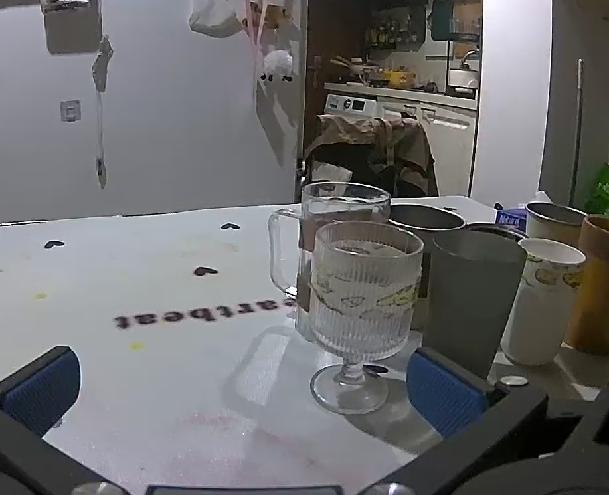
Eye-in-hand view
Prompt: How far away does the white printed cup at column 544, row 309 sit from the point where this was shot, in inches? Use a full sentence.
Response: The distance from the camera to the white printed cup at column 544, row 309 is 14.9 in.

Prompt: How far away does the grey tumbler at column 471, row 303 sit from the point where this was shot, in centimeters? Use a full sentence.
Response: In this image, the depth of the grey tumbler at column 471, row 303 is roughly 34.3 cm.

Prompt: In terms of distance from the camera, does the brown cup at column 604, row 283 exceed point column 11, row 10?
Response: nope

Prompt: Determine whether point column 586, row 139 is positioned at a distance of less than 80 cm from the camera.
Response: nope

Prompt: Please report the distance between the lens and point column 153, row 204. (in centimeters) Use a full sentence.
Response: The estimated depth of point column 153, row 204 from the camera is 135.3 cm.

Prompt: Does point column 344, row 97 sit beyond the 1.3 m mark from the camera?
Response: yep

